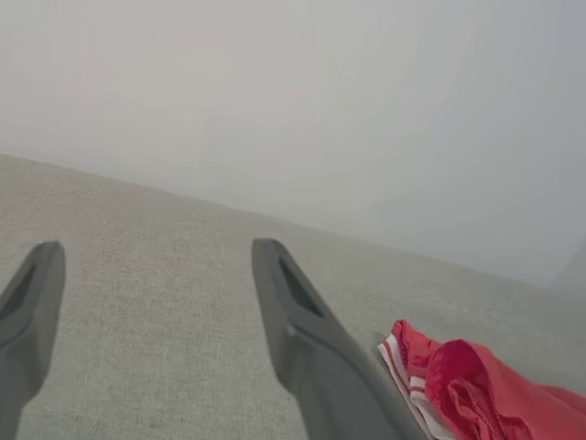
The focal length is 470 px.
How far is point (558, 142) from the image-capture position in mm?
791

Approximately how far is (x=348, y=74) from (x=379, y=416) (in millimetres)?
641

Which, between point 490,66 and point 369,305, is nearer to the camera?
point 369,305

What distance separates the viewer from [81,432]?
234 millimetres

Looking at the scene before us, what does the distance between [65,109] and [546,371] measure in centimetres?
59.6

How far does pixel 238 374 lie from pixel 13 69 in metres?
0.52

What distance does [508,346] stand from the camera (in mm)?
450

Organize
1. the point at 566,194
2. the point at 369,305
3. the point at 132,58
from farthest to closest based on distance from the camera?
the point at 566,194
the point at 132,58
the point at 369,305

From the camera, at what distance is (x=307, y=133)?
70.2cm

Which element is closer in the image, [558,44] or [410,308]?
[410,308]

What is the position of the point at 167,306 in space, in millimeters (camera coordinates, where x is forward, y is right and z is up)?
(332, -88, -62)

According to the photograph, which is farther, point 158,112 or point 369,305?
point 158,112

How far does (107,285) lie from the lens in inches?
12.82

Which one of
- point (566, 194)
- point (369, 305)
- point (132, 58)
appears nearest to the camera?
point (369, 305)

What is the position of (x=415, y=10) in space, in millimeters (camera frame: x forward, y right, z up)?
(642, 154, 268)

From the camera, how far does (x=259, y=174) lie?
719 mm

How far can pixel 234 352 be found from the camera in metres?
0.32

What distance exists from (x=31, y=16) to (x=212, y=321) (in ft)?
1.56

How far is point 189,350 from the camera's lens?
30.6 centimetres

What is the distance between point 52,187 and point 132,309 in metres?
0.18

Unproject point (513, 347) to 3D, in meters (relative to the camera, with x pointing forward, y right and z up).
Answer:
(0.450, 0.172, -0.102)

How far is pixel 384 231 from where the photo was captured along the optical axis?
81.3 cm

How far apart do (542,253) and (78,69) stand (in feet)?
2.57
